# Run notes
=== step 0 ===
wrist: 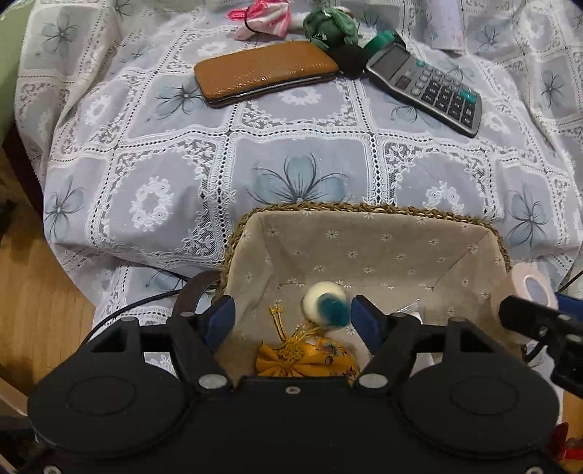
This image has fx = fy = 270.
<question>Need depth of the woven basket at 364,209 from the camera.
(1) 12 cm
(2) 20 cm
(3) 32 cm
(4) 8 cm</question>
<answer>2</answer>
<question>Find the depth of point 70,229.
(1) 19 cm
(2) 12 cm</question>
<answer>1</answer>
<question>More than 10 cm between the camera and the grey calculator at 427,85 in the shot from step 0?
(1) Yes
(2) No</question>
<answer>1</answer>
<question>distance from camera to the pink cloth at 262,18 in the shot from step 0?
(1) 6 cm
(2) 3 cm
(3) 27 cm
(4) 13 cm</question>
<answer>3</answer>
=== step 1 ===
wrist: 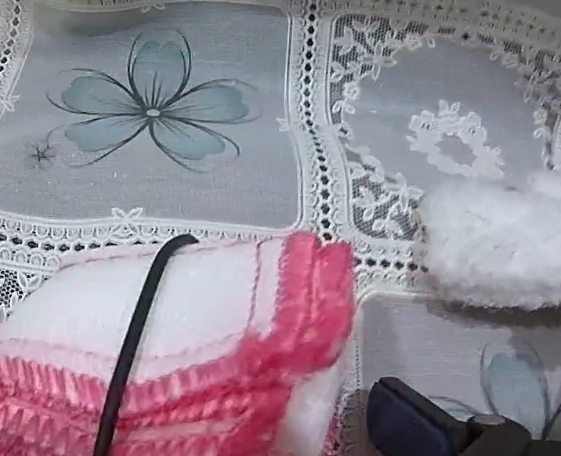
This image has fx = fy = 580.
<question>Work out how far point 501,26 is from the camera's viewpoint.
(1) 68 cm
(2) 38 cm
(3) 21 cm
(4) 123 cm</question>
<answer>3</answer>
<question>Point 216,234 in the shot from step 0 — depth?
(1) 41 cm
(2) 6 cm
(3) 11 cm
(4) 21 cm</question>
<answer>4</answer>
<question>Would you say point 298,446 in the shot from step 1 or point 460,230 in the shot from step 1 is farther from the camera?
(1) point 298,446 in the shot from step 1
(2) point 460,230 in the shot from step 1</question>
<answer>2</answer>
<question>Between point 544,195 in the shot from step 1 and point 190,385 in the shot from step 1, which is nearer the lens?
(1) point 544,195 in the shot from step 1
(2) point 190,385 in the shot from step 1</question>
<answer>2</answer>
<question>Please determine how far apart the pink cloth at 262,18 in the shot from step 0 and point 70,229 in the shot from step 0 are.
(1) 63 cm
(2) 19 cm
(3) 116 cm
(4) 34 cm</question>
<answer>4</answer>
